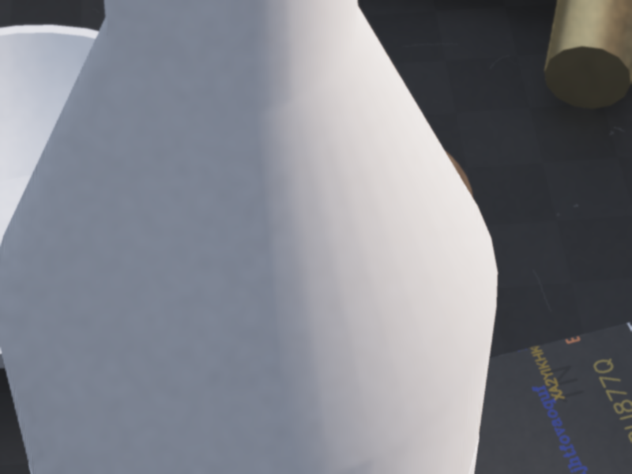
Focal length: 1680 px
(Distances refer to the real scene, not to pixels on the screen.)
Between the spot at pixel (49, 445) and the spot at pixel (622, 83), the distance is 318 millimeters.
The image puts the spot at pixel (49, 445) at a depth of 244 millimeters.
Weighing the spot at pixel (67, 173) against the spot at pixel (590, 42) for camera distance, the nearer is the spot at pixel (67, 173).
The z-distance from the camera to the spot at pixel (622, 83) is 521 millimeters.
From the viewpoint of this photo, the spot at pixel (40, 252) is 231 millimeters away.
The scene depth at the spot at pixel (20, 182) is 507 millimeters.
